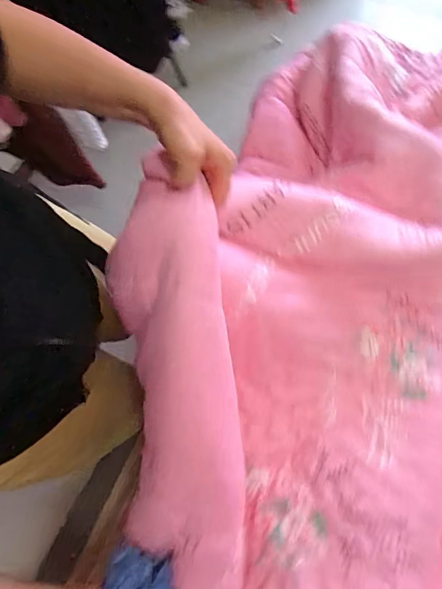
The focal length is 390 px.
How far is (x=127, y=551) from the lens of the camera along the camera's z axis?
0.542 meters

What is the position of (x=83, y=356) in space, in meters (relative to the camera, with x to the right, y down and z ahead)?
(-0.159, 0.066, 0.498)

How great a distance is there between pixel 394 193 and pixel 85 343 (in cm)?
55.6

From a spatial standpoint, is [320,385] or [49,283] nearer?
[49,283]

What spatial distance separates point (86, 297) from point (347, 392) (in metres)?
0.404

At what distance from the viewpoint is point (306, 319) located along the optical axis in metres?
0.574

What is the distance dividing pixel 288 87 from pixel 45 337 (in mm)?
768

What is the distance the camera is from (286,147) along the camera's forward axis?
0.816m

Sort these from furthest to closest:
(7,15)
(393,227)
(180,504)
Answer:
(393,227)
(180,504)
(7,15)

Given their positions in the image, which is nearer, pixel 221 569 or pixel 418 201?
pixel 221 569

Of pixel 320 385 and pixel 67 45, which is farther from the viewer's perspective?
pixel 320 385

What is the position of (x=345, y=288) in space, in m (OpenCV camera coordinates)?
(0.199, -0.014, 0.598)

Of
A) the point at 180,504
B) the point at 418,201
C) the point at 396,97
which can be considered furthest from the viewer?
the point at 396,97

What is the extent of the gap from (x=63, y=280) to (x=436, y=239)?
0.539m

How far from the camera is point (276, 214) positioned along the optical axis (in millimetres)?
516

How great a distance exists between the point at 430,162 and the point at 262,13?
4.780ft

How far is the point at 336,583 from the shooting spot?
22.86 inches

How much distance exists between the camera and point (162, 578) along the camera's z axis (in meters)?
0.541

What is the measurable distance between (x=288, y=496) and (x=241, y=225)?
413mm

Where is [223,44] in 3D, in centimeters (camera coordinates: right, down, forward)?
(1.1, -121.9, 169.9)

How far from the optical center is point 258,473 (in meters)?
0.631

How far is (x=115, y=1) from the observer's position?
42.56 inches

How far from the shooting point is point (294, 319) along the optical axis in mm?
563
